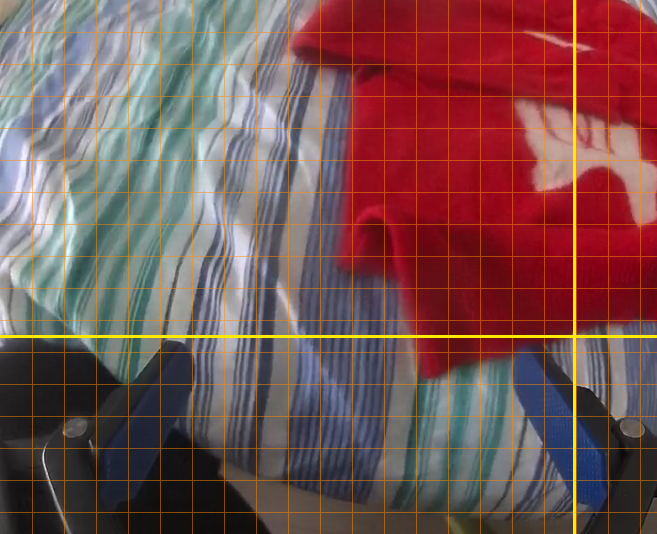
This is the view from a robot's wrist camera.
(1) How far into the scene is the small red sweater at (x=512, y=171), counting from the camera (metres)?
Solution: roughly 0.233 m
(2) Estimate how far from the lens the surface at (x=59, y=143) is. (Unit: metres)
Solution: roughly 0.267 m
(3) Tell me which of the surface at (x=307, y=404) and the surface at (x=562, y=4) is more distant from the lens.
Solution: the surface at (x=562, y=4)
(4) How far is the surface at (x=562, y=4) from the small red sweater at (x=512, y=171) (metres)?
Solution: roughly 0.265 m
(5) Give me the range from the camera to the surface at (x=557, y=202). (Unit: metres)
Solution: roughly 0.222 m
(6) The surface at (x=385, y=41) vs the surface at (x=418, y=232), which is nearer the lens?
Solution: the surface at (x=418, y=232)
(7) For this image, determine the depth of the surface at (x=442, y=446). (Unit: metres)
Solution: roughly 0.191 m
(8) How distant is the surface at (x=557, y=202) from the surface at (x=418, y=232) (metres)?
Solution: roughly 0.110 m
